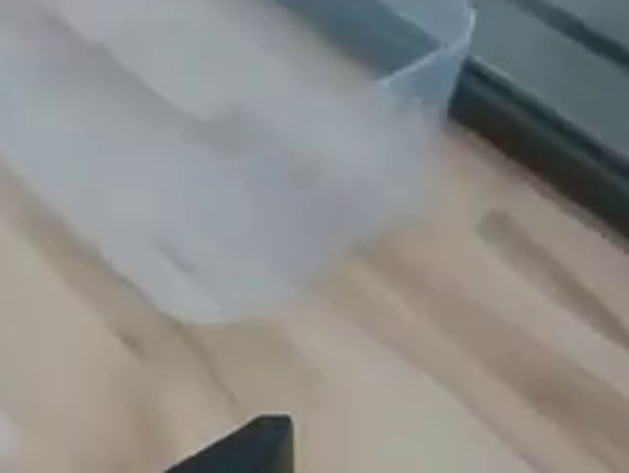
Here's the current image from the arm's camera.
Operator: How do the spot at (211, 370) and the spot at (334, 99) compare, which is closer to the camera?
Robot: the spot at (211, 370)
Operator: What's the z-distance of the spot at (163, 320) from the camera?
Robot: 32.9 centimeters
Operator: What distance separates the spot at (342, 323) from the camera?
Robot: 32.9 centimeters
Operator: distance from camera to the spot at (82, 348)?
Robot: 31.9 centimeters
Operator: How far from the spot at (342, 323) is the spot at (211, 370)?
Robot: 5.0 centimeters
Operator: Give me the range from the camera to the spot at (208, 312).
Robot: 33.1 centimeters
